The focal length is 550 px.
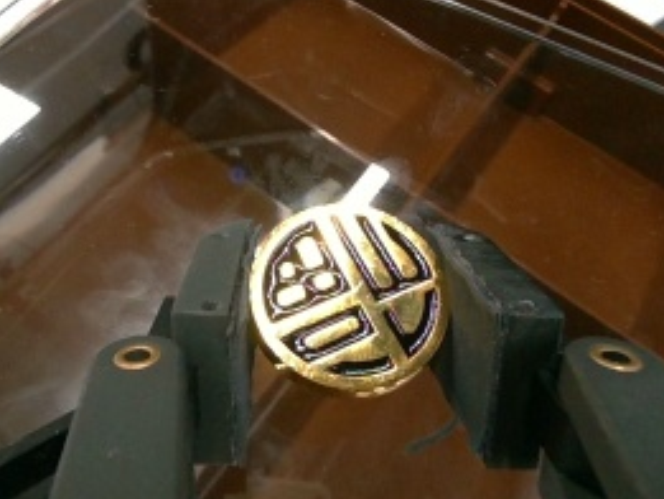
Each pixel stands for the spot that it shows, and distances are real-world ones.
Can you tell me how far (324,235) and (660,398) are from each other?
0.178 ft

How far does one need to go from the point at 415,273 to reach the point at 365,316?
0.012m

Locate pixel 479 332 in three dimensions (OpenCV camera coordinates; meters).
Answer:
(0.021, 0.012, 0.082)

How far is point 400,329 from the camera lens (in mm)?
91

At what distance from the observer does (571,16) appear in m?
0.232

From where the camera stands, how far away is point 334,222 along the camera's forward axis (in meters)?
0.101

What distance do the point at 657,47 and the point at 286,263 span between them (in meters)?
0.204

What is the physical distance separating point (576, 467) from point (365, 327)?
0.114 feet

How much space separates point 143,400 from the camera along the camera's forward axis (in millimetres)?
61

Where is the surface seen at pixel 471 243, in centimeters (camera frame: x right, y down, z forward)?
(2.4, -0.1, 9.8)

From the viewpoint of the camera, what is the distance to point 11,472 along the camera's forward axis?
0.203 feet

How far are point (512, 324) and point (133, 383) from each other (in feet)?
0.161

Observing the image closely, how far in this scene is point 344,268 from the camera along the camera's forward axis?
0.095 m

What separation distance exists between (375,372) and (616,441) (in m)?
0.036

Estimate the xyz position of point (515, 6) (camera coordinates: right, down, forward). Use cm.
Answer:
(7.8, -10.4, 24.0)

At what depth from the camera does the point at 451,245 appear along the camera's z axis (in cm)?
9.7

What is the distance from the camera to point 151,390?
0.206ft

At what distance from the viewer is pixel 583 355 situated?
0.074 meters
